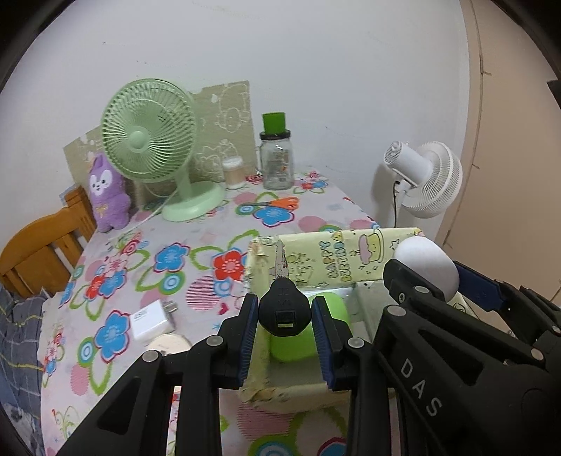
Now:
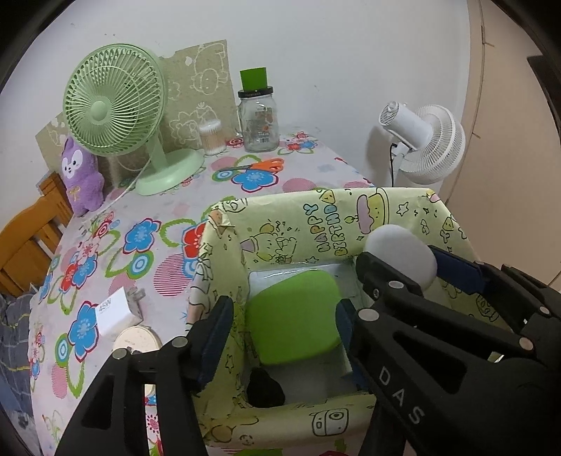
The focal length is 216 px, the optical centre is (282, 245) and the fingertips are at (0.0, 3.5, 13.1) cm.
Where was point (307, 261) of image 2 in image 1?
[319, 285]
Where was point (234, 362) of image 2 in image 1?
[265, 356]
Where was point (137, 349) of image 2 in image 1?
[170, 353]
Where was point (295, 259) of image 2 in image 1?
[310, 283]
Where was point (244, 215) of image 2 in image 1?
[274, 248]
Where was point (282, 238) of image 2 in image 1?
[301, 266]
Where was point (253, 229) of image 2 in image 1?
[280, 259]
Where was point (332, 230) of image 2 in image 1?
[340, 261]
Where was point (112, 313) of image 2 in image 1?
[147, 321]
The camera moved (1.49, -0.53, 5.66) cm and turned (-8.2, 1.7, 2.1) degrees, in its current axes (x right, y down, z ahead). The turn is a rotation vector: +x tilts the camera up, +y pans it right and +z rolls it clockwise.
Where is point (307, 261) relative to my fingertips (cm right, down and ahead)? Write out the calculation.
In image 1: (319, 285)
Lens distortion: small
Without the rotation = (319, 285) rotated by (8.2, -1.7, -2.1) degrees = (313, 252)
Parallax in y = 252 - 261 = -9 px, too small to triangulate
Estimated depth ~ 20.7 cm
Right of the camera = (x - centre x) * depth / focal length = (307 - 282) * 20.7 / 216 = 2.4 cm
Down from the camera = (y - centre y) * depth / focal length = (261 - 245) * 20.7 / 216 = 1.5 cm
Offset = (right, down, depth) - fingertips = (2.4, 1.5, 20.7) - (0.0, 3.5, 13.1) = (2.4, -2.0, 7.6) cm
If I closed now, would that point be between the fingertips? no
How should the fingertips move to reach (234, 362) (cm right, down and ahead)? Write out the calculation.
In image 1: (265, 356)
Lens distortion: large, but it mostly cancels out here
Without the rotation = (265, 356) rotated by (8.2, -1.7, -2.1) degrees = (263, 320)
Parallax in y = 320 - 362 = -42 px
Pixels from centre = 320 - 245 = 75 px
Depth = (focal length * move down - pixels from centre * move ahead) / parallax = (216 * (-0.53) - 75 * 5.66) / (-42) = (-114.48 - 424.5) / (-42) = -538.98 / (-42) = 12.8 cm
Right of the camera ~ -3.2 cm
Down from the camera ~ 7.9 cm
Offset = (right, down, depth) - fingertips = (-3.2, 7.9, 12.8) - (0.0, 3.5, 13.1) = (-3.2, 4.4, -0.3) cm
If I closed now, would that point be between the fingertips? no
